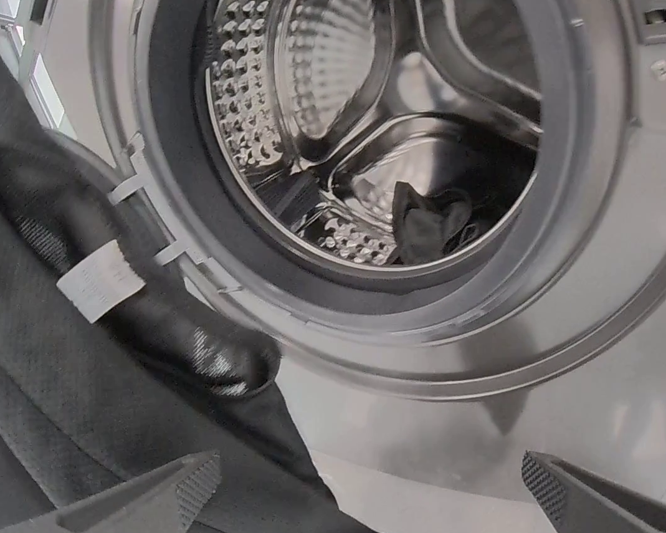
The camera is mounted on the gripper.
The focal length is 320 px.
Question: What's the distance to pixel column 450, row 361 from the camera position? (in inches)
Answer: About 9.6 inches from the camera.

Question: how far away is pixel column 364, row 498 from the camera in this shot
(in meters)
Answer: I'd estimate 0.401 meters.

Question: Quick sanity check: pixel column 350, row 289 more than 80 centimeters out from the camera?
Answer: no

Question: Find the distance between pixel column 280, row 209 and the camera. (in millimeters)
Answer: It's about 456 millimeters away.

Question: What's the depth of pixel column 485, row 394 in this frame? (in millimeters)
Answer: Looks like 232 millimeters.

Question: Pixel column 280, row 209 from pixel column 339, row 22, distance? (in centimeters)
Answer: Somewhere around 28.2 centimeters.

